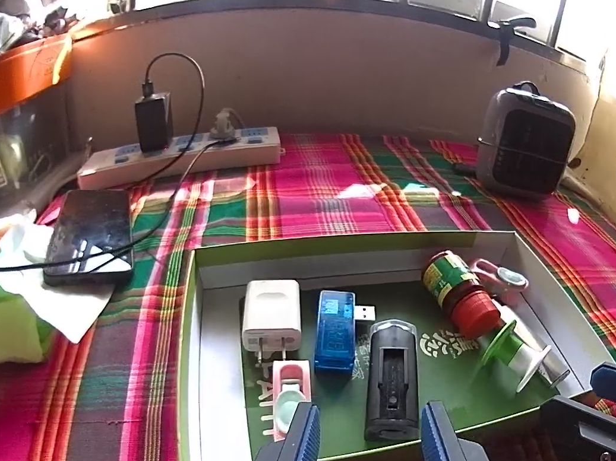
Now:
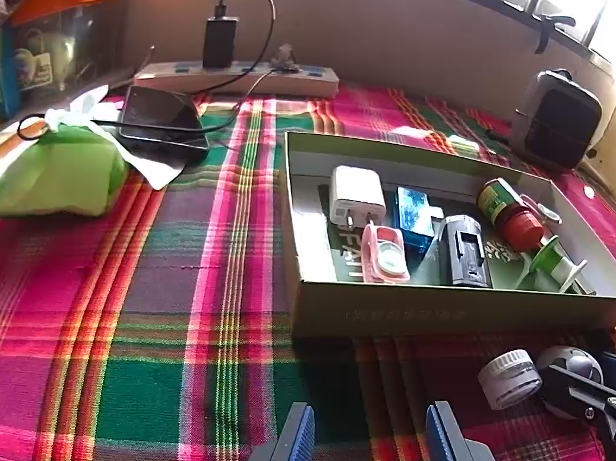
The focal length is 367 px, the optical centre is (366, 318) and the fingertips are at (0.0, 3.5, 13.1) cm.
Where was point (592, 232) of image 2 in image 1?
[566, 289]
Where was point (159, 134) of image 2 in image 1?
[82, 264]
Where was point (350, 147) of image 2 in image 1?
[271, 250]
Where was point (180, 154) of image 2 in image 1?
[107, 280]
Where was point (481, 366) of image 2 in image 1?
out of view
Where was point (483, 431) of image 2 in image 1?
out of view
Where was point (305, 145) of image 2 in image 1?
[219, 258]
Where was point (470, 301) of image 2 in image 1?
[375, 458]
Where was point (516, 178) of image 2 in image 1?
[471, 239]
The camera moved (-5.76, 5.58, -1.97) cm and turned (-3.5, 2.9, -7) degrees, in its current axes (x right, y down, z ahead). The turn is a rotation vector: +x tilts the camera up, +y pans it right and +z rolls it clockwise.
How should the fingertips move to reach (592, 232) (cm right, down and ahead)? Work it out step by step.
In image 1: (566, 289)
Lens distortion: too large to triangulate
Depth ≈ 25.4 cm
Right of the camera ≈ 18.5 cm
Down from the camera ≈ -7.1 cm
Offset = (right, down, depth) − fingertips = (18.5, -7.1, 25.4) − (0.0, 3.5, 13.1) = (18.5, -10.6, 12.3) cm
Between the fingers? no
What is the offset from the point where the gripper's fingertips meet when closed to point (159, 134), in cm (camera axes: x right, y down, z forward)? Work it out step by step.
In image 1: (82, 264)
Lens distortion: too large to triangulate
Depth ≈ 20.9 cm
Right of the camera ≈ -15.0 cm
Down from the camera ≈ -13.3 cm
Offset = (right, down, depth) − fingertips = (-15.0, -13.3, 20.9) − (0.0, 3.5, 13.1) = (-15.0, -16.8, 7.8) cm
Between the fingers? no
